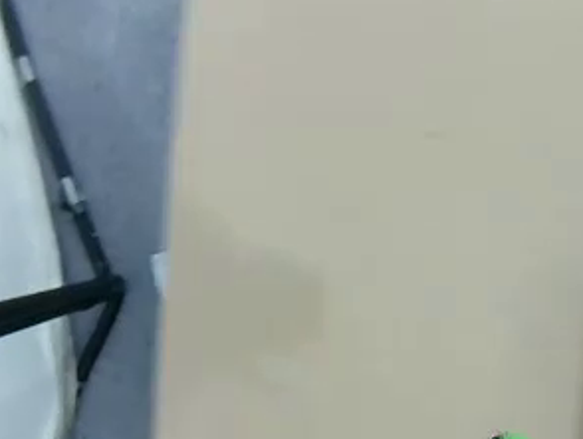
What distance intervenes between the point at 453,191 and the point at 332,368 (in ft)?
0.348

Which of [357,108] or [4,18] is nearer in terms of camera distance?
[357,108]

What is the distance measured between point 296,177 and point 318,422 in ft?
0.402

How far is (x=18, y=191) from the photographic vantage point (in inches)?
47.20

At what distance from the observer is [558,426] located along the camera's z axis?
348 mm

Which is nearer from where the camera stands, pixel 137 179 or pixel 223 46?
pixel 223 46

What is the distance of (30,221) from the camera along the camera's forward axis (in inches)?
47.05

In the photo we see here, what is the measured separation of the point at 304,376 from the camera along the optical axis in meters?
0.352

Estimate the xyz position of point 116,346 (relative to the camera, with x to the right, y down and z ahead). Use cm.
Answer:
(-30.9, 21.9, 122.5)

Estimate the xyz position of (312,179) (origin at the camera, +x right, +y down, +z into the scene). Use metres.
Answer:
(0.010, -0.019, 0.352)

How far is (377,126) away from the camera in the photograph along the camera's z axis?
0.351 metres

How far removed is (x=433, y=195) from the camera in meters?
0.350

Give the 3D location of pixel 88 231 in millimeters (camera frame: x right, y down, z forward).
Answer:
(-348, 18, 1200)

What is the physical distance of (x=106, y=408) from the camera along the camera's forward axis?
122.7 centimetres

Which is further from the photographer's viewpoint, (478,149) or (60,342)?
(60,342)

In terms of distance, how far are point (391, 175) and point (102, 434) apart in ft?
3.422

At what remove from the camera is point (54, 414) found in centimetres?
114.6

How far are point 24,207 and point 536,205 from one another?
1033mm

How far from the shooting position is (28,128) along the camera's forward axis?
122.1cm

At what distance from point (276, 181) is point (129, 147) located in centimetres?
91.7

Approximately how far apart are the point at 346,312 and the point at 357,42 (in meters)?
0.134
